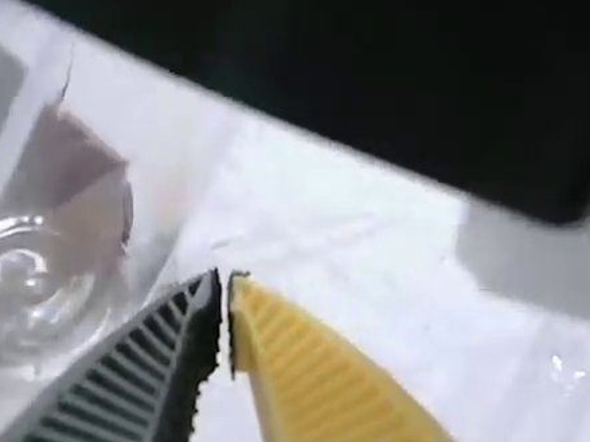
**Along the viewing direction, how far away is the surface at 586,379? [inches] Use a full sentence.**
Along the camera's viewing axis, the surface at 586,379 is 10.5 inches out.

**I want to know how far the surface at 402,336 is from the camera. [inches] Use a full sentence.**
The camera is separated from the surface at 402,336 by 10.6 inches.

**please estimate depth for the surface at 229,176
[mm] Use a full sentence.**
The distance from the camera to the surface at 229,176 is 338 millimeters.

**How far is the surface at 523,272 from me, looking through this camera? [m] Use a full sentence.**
Relative to the camera, the surface at 523,272 sits at a depth of 0.309 meters.

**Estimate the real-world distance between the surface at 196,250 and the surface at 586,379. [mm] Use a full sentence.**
distance from the surface at 196,250 to the surface at 586,379 is roughly 179 millimeters

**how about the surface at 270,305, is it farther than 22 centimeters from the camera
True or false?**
False.

